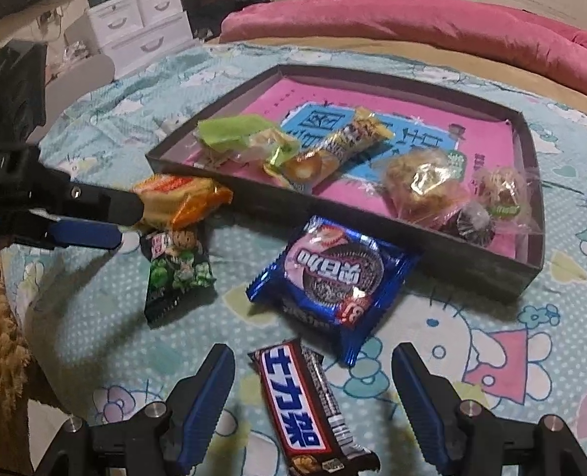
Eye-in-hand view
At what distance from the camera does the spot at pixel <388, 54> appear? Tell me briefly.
The camera is separated from the spot at pixel <388, 54> by 43.7 cm.
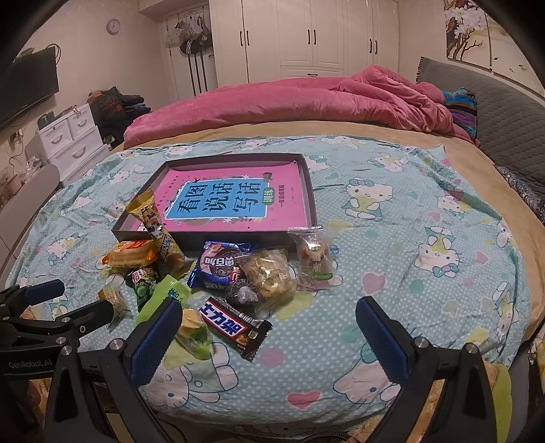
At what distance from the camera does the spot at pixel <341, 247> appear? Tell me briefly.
The camera is separated from the spot at pixel <341, 247> by 26.1 cm.
